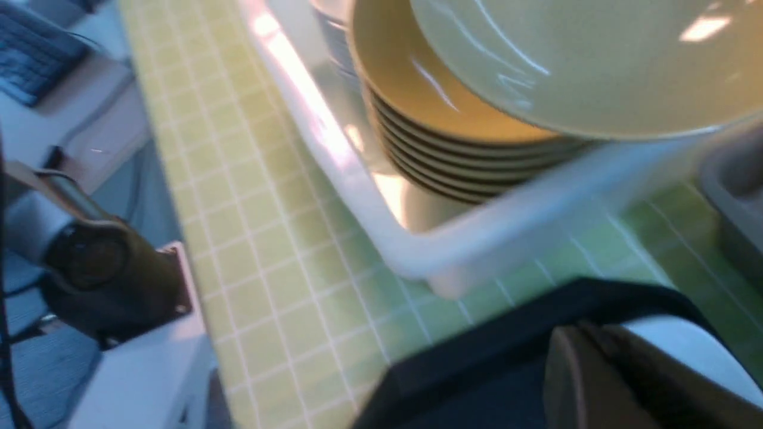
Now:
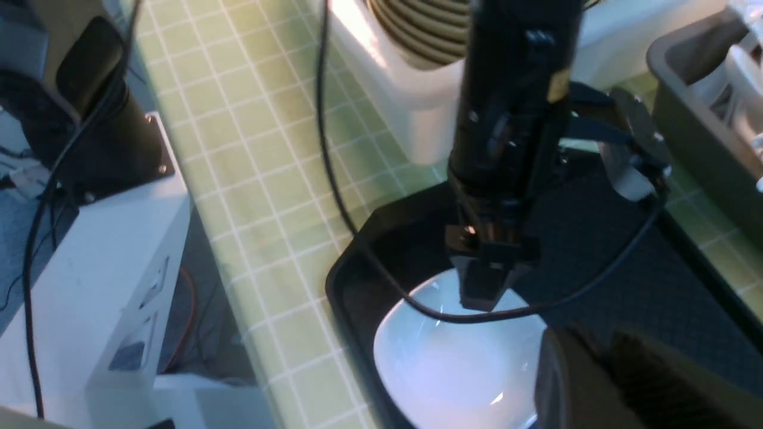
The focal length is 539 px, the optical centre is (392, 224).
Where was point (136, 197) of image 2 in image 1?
[157, 339]
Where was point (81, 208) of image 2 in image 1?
[106, 353]
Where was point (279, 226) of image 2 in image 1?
[293, 376]
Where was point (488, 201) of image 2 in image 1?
moved
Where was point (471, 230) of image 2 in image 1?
moved
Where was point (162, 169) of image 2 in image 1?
[180, 309]
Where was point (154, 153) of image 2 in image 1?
[172, 292]
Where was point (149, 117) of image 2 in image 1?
[170, 249]
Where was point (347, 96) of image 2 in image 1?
hidden
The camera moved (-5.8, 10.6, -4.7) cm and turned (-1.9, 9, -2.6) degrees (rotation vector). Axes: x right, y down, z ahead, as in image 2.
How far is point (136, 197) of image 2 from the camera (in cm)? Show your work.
In image 1: (157, 339)
Lens distortion: small
With the camera's turn undone = (157, 339) rotated by (1.9, -9, 2.6) degrees = (45, 316)
Parallax in y = 316 − 197 = 119 px
Pixels from centre = 316 − 224 = 92 px
Depth = (focal length × move down − pixels from centre × move ahead) / parallax = (539 × 10.6 − 92 × (-4.7)) / 119 = (5713.4 − (-432.4)) / 119 = 6145.8 / 119 = 51.6 cm
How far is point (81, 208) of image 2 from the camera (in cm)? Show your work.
In image 1: (106, 353)
Lens distortion: small
With the camera's turn undone = (106, 353) rotated by (1.9, -9, 2.6) degrees = (-17, 330)
Parallax in y = 330 − 208 = 122 px
Pixels from centre = 330 − 224 = 106 px
Depth = (focal length × move down − pixels from centre × move ahead) / parallax = (539 × 10.6 − 106 × (-4.7)) / 122 = (5713.4 − (-498.2)) / 122 = 6211.6 / 122 = 50.9 cm
